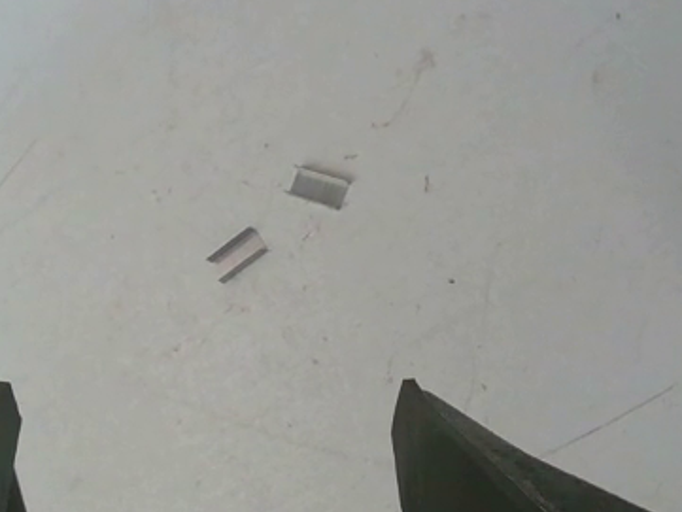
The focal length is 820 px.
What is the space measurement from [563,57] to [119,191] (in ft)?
0.700

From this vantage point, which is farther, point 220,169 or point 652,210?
point 220,169

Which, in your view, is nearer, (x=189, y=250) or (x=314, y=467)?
(x=314, y=467)

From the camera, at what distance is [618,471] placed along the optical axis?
309 mm

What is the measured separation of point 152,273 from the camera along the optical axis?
0.390 meters

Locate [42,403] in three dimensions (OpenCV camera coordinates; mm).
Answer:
(-151, 74, 391)

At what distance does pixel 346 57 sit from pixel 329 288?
0.108 metres

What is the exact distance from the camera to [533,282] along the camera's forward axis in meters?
0.335

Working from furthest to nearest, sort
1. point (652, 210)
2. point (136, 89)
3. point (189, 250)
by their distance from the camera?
point (136, 89)
point (189, 250)
point (652, 210)

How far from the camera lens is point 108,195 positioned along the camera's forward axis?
1.345 feet

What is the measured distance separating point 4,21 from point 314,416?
0.992 feet

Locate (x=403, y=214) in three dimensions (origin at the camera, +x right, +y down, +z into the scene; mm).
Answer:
(25, -17, 358)

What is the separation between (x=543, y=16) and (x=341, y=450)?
0.653ft

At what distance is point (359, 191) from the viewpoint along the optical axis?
36.7 centimetres

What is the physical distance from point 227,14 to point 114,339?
0.172 meters

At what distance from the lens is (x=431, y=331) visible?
1.121ft

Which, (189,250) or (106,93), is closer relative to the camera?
(189,250)

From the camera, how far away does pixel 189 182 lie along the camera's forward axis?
1.299 ft

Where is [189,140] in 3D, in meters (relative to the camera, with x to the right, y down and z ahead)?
(-0.076, -0.057, 0.402)

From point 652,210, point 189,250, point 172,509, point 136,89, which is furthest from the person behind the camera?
point 136,89

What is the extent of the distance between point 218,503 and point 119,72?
0.229 metres

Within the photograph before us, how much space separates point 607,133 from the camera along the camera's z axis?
0.342 meters

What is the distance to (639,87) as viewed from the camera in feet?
1.122
